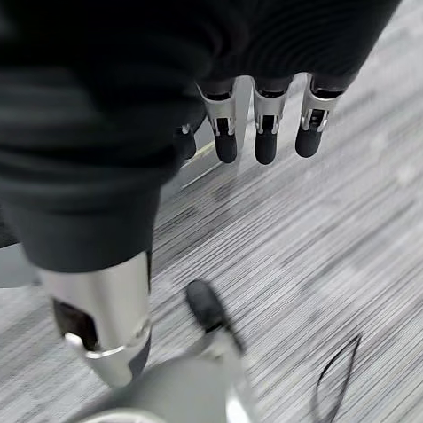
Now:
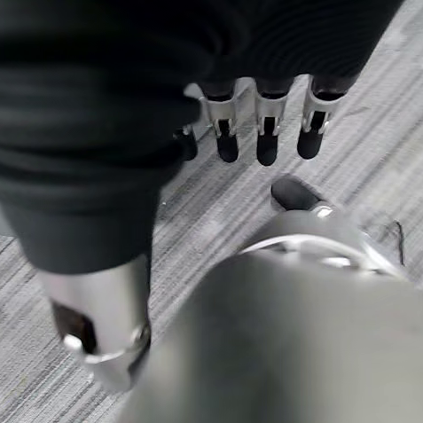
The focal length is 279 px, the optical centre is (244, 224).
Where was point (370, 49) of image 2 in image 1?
on the gripper
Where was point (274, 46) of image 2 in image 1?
on the gripper
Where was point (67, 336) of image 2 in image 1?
on the gripper
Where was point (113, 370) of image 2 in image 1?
on the gripper
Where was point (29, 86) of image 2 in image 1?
on the gripper
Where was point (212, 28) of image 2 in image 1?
on the gripper
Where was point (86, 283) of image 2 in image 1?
on the gripper
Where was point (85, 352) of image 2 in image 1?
on the gripper
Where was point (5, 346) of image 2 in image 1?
out of view
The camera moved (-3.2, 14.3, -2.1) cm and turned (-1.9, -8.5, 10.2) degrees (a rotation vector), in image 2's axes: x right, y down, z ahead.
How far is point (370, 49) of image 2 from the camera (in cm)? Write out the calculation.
Same point in image 1: it moves with the camera, so can't triangulate
Estimated depth ~ 9.7 cm
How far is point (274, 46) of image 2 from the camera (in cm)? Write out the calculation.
Same point in image 1: it moves with the camera, so can't triangulate
Estimated depth ~ 7.7 cm
